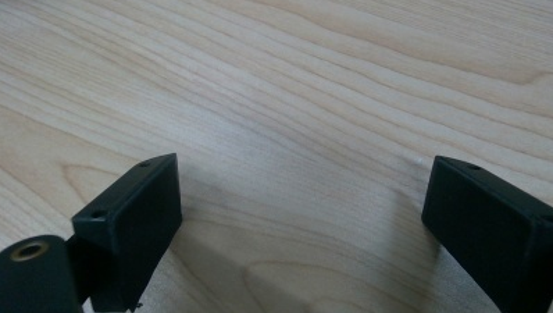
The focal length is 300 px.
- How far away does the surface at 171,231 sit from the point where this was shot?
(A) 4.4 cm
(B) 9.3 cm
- (B)
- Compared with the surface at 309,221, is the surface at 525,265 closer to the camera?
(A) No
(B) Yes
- (B)
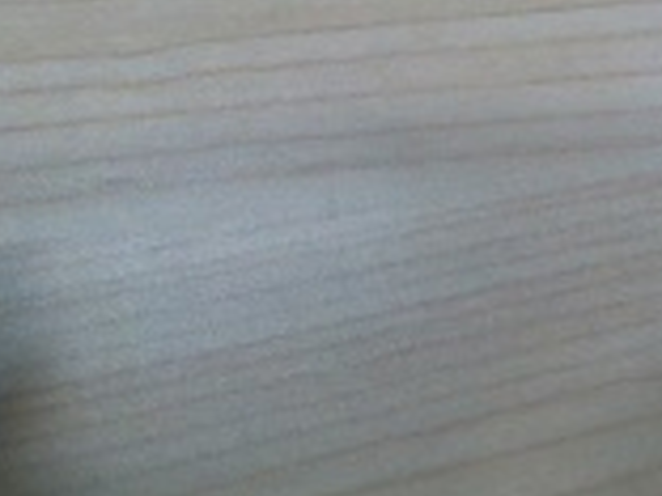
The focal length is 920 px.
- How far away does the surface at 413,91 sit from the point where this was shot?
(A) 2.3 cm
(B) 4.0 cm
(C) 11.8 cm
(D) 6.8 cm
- (C)
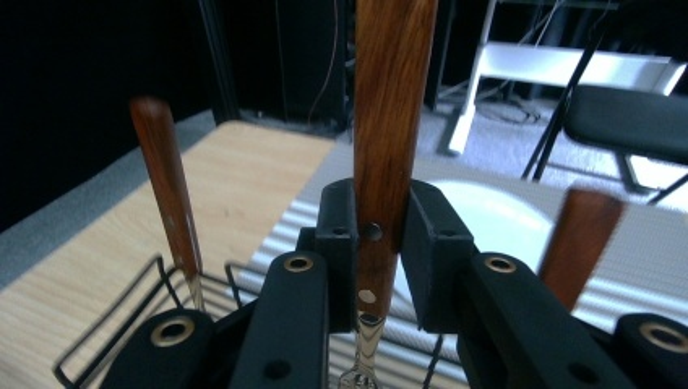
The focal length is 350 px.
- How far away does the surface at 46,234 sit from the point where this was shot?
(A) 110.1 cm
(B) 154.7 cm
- (A)
